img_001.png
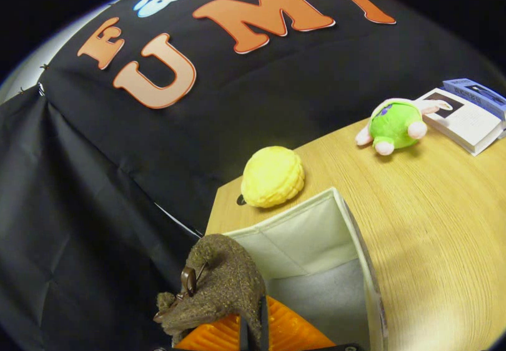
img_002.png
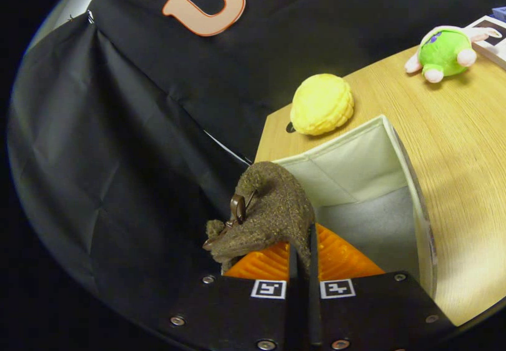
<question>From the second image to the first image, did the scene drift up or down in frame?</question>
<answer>down</answer>
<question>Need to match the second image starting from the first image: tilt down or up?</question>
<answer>down</answer>
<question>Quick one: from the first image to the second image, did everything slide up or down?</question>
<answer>up</answer>
